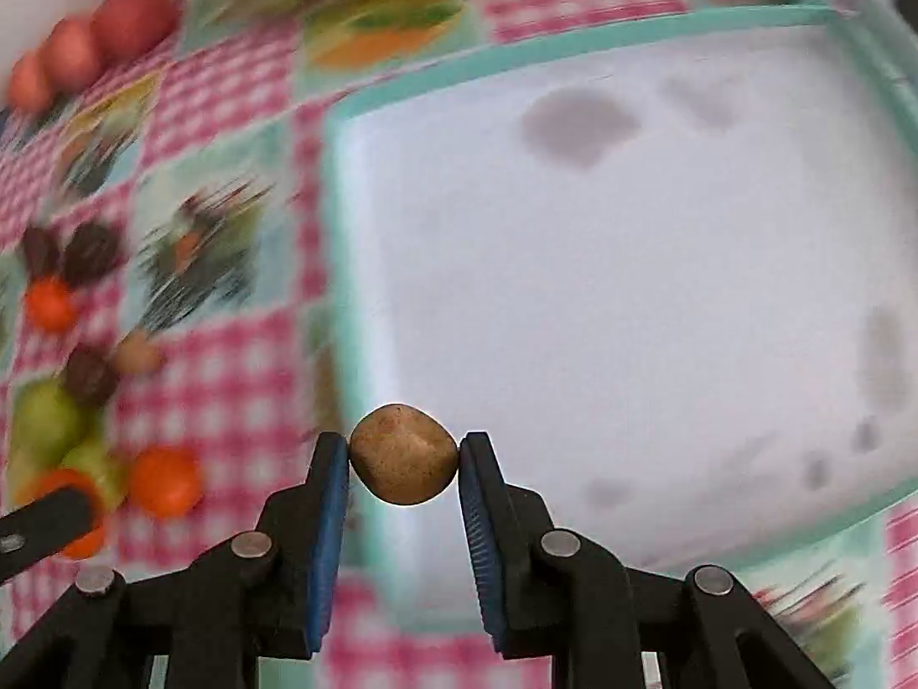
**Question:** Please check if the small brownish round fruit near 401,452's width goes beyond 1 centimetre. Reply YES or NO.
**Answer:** YES

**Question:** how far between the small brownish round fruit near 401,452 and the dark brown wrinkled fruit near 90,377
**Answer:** roughly 20.8 centimetres

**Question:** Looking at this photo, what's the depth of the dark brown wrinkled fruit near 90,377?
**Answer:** roughly 23.8 centimetres

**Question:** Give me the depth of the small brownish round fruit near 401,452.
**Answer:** roughly 11.2 centimetres

